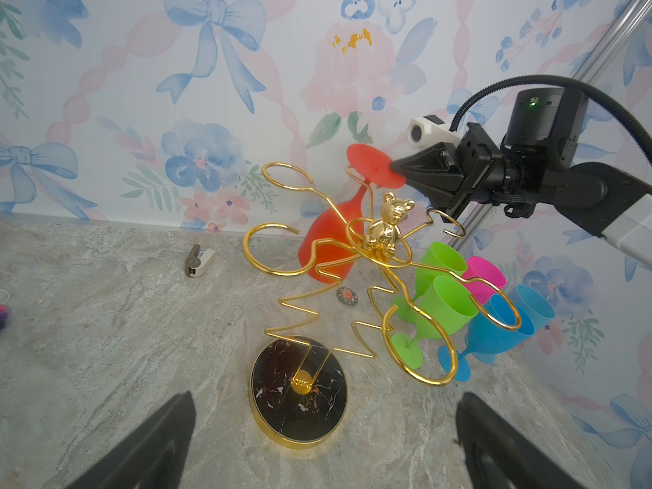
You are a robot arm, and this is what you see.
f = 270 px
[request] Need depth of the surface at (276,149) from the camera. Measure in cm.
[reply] About 57.7 cm.
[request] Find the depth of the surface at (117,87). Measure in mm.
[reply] About 437 mm.
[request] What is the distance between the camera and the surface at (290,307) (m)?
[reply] About 0.528 m.
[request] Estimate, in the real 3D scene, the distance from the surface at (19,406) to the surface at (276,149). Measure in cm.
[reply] About 51.1 cm.
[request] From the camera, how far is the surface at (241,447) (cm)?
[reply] About 34.9 cm.
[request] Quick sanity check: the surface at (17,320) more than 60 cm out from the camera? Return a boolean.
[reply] False
